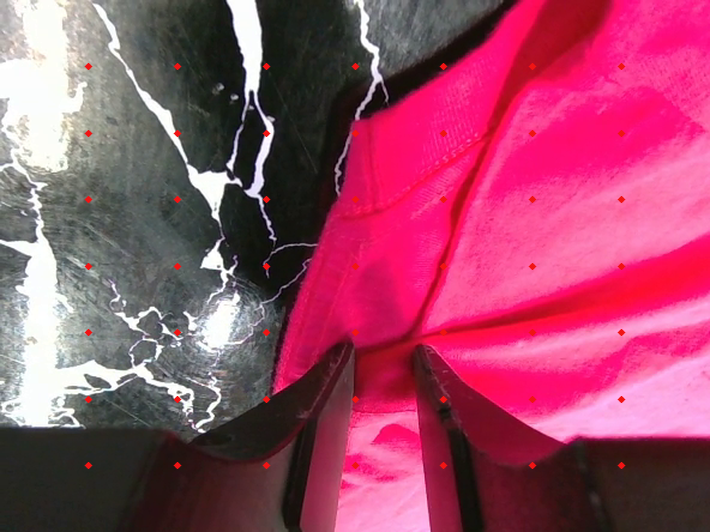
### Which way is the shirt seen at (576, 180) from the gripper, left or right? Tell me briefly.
Right.

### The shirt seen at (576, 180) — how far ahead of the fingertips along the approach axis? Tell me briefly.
About 15 mm.

